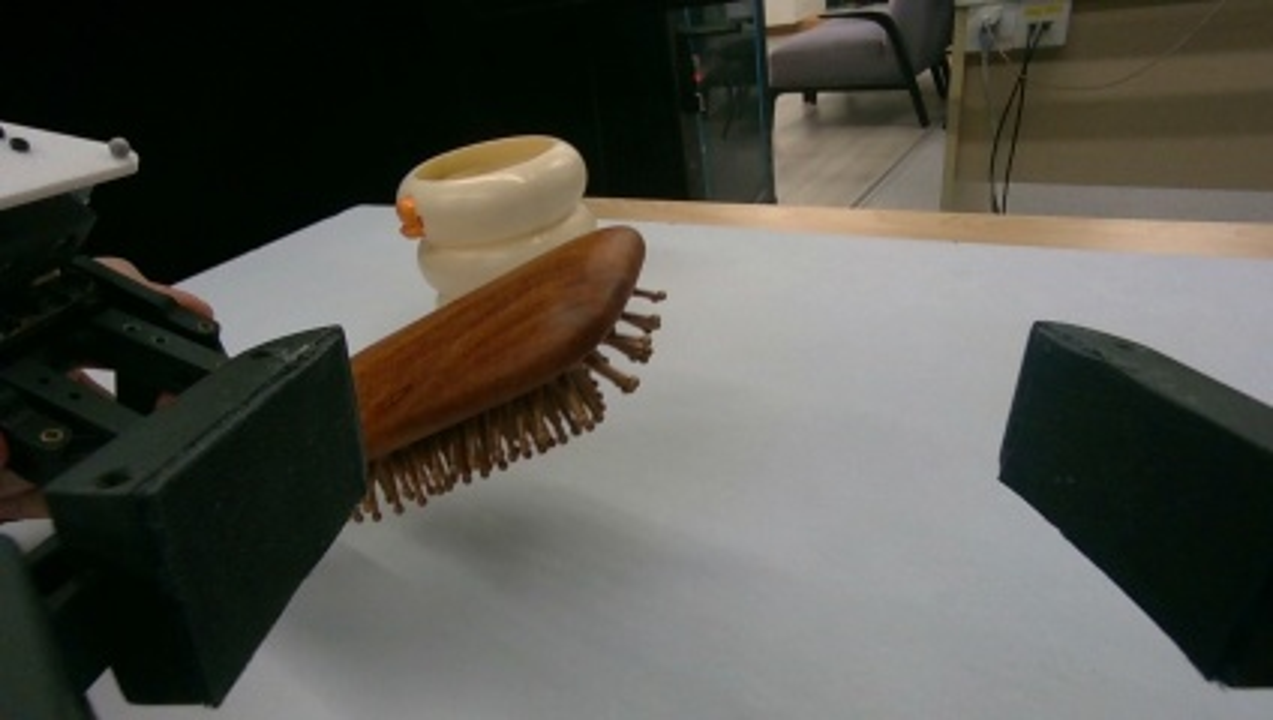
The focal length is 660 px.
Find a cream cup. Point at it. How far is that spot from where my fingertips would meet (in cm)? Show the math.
Where the fingertips would meet: at (687, 397), depth ≈ 11.2 cm
Cream cup: at (490, 211), depth ≈ 32.0 cm
Forward = object depth - fingertip depth = 32.0 - 11.2 = 20.8 cm
Right of the fingertips ≈ -8.0 cm
Down from the fingertips ≈ -7.9 cm
Straight-line distance = √(forward² + right² + down²) = √(20.8² + (-8.0)² + (-7.9)²) = 23.6 cm
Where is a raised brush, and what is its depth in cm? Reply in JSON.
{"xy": [496, 346], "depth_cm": 17.3}
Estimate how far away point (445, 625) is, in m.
0.216
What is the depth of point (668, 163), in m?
1.652
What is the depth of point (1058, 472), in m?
0.083
